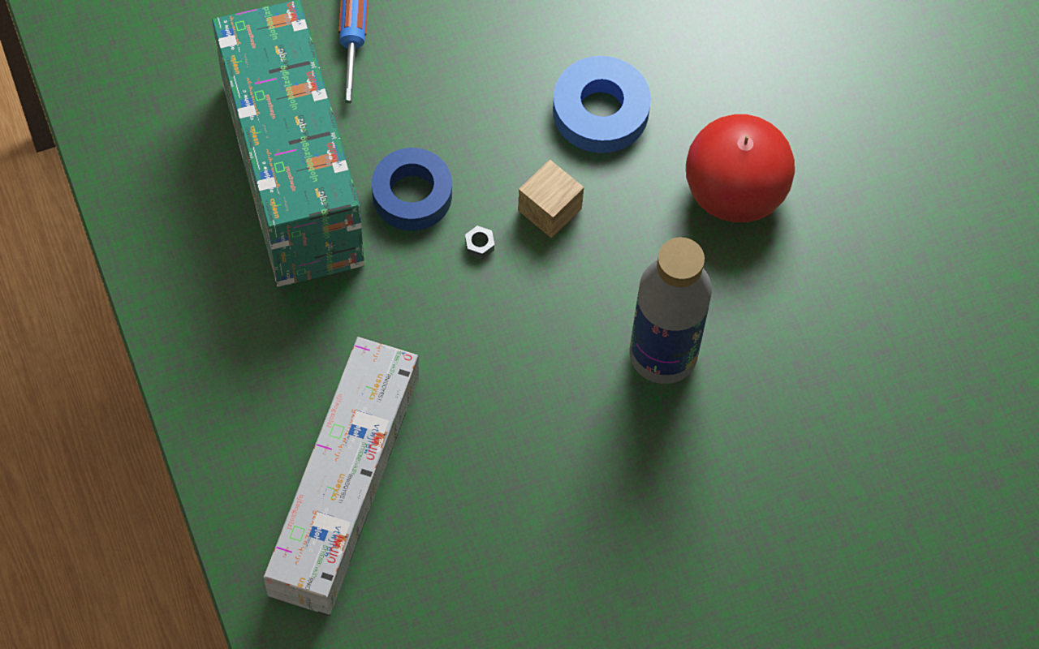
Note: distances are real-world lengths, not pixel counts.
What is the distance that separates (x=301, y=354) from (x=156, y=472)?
26.70 inches

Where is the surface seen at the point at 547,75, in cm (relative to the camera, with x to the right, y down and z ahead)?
(2.1, -18.5, 180.7)

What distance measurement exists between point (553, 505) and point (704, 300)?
0.588ft

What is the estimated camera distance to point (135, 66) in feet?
5.91

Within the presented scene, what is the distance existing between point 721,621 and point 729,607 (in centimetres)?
1.2

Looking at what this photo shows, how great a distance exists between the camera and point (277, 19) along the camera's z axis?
171.3cm

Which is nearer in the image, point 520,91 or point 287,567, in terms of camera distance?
point 287,567

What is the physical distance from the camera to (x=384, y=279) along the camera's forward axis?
68.22 inches

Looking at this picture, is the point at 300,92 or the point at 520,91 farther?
the point at 520,91

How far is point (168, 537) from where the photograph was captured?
2.32 metres

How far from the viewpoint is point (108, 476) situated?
2341 millimetres

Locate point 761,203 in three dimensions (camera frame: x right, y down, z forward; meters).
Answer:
(0.170, -0.085, 1.711)

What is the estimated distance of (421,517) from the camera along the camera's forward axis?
165.8 centimetres

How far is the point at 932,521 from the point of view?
5.462 ft

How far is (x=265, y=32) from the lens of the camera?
1.71 metres

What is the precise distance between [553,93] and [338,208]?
21.6 cm

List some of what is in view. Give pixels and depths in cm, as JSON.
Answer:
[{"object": "box", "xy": [289, 143], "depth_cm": 167.1}]
